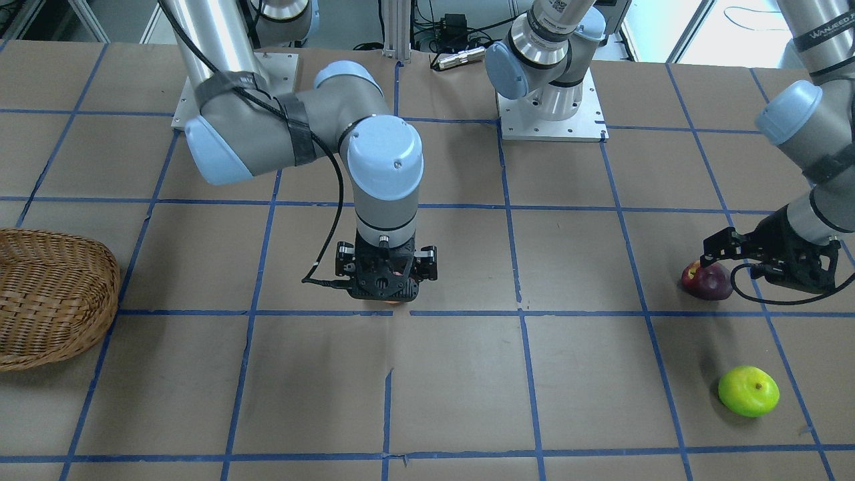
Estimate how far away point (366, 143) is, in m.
0.456
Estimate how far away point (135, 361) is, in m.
0.792
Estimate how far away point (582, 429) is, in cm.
76.7
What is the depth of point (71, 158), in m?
0.993
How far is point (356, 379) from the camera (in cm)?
79.2
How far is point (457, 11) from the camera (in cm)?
234.9
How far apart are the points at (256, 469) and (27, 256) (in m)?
0.580
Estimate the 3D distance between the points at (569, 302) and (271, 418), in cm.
56.2
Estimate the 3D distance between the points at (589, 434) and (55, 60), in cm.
145.6
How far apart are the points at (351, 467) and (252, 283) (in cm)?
37.3
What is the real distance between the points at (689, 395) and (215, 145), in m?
0.827
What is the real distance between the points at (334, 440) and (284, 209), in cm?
46.2
